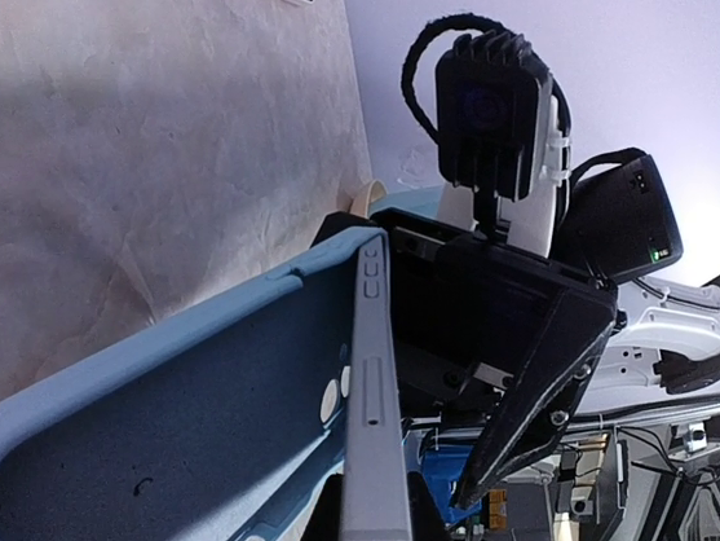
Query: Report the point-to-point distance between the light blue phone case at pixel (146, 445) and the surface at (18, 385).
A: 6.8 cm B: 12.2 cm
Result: A
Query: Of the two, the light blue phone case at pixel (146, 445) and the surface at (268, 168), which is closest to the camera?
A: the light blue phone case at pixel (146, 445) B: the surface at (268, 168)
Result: A
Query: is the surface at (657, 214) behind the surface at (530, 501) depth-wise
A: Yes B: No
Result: B
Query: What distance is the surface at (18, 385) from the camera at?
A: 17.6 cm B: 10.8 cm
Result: B
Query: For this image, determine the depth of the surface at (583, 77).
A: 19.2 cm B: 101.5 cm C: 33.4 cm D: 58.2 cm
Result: D
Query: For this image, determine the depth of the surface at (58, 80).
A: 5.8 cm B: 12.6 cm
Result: B
